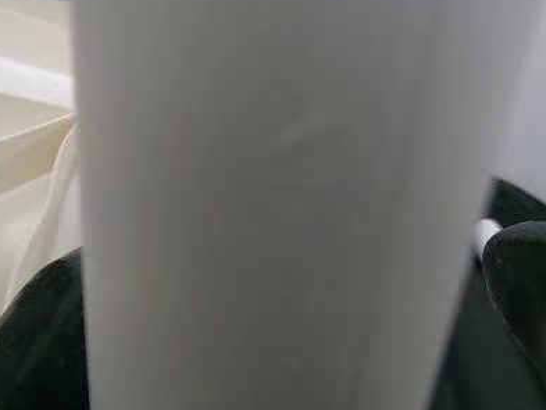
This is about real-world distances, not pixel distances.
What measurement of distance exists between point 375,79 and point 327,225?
0.015m

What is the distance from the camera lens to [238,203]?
5.5 cm

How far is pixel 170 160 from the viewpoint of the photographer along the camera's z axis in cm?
5.4

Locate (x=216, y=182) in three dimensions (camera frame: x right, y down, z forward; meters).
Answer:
(-0.005, -0.002, 0.054)

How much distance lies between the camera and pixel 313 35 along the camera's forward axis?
5.0 cm

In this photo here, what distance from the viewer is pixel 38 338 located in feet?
0.212

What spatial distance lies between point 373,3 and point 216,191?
2.3 centimetres

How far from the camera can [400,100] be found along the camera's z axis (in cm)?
6.1

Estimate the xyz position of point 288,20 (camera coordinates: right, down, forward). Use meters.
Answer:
(0.001, -0.016, 0.049)

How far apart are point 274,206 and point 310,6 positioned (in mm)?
19

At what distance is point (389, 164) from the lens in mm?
64

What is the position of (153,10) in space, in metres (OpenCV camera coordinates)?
(-0.011, -0.018, 0.050)

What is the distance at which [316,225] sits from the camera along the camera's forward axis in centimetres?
5.6

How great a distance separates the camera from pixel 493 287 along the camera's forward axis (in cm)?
9.7

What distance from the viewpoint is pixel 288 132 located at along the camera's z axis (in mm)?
52

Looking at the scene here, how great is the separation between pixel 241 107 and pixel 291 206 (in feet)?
0.035

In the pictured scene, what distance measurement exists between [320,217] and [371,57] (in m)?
0.016
